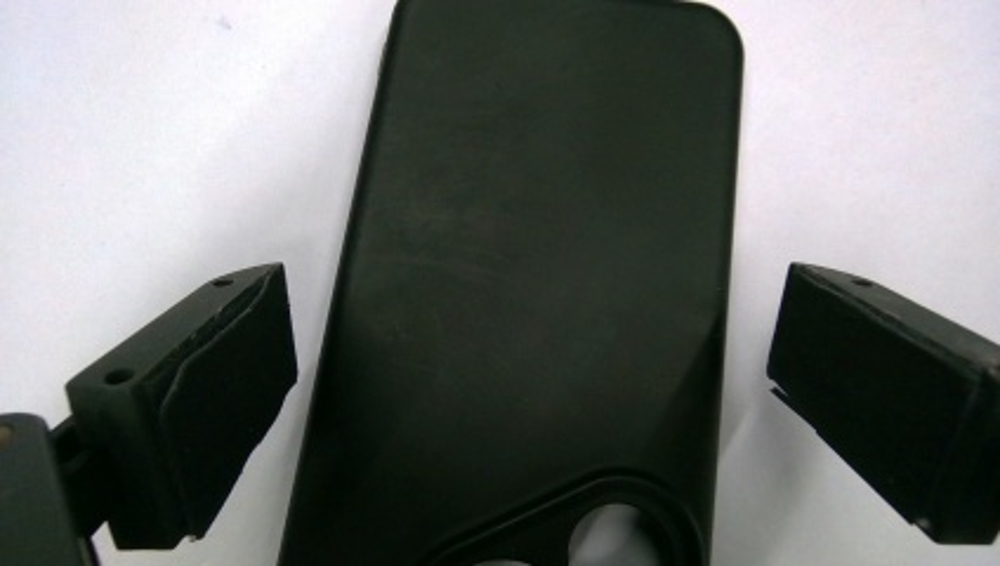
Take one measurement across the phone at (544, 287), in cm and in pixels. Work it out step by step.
True size ≈ 7.9 cm
Endpoints: (338, 274), (724, 300)
Size in the image = √((724 - 338)² + (300 - 274)²) = 387 px
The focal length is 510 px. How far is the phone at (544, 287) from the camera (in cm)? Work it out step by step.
Distance from the camera = focal length × true size / size in the image = 510 × 7.9 / 387 = 10.4 cm
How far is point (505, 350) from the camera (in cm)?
10.1
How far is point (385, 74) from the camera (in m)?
0.111
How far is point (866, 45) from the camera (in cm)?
12.3
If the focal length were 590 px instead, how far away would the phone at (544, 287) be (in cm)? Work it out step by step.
Distance from the camera = focal length × true size / size in the image = 590 × 7.9 / 387 = 12.0 cm
